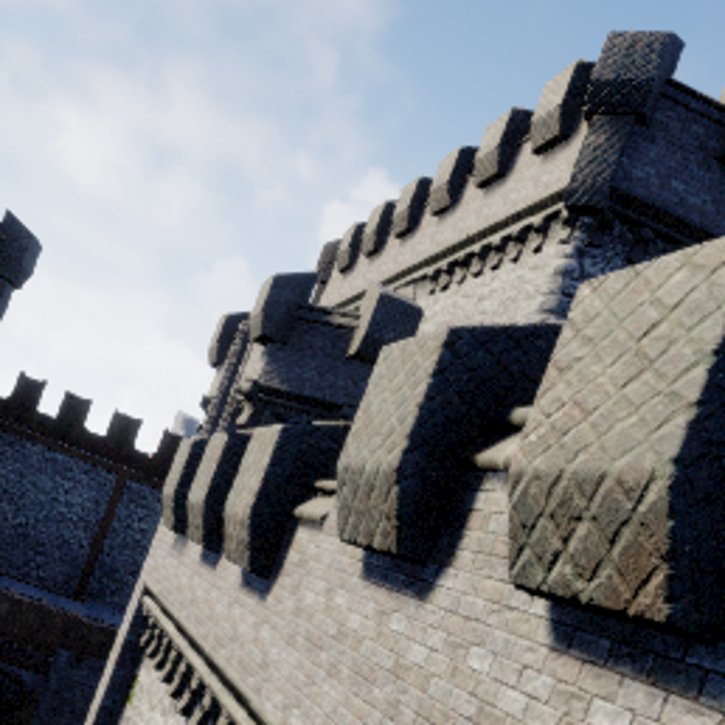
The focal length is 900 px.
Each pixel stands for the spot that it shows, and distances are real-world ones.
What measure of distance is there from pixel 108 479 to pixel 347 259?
13.3 metres

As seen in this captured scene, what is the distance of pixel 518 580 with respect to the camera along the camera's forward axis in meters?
5.32

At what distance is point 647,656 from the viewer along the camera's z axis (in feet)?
15.1

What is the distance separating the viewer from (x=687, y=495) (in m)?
4.26

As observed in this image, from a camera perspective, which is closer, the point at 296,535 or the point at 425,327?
the point at 296,535

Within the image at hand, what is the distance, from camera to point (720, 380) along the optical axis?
4.36 m

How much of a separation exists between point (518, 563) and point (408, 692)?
1720 millimetres

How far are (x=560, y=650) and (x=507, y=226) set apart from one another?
21477mm

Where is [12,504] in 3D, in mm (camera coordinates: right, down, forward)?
(-12975, 5187, 31260)

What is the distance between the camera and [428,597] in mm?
6802

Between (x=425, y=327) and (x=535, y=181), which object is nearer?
(x=535, y=181)

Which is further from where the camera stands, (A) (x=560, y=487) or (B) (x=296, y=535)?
(B) (x=296, y=535)

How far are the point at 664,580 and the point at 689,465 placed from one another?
0.51 m

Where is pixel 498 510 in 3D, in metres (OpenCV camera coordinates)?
(0.89, 1.05, 6.47)

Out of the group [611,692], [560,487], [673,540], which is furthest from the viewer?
[560,487]

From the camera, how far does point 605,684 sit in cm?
475

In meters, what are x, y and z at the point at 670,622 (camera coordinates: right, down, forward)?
(1.31, 1.17, 4.20)

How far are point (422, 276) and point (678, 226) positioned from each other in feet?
29.8

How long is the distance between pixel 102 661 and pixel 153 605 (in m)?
9.97

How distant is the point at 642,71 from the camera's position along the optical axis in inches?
899

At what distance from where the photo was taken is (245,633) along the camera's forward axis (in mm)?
10528

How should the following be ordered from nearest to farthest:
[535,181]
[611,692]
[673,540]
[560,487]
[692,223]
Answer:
1. [673,540]
2. [611,692]
3. [560,487]
4. [692,223]
5. [535,181]

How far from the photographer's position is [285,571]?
1016cm
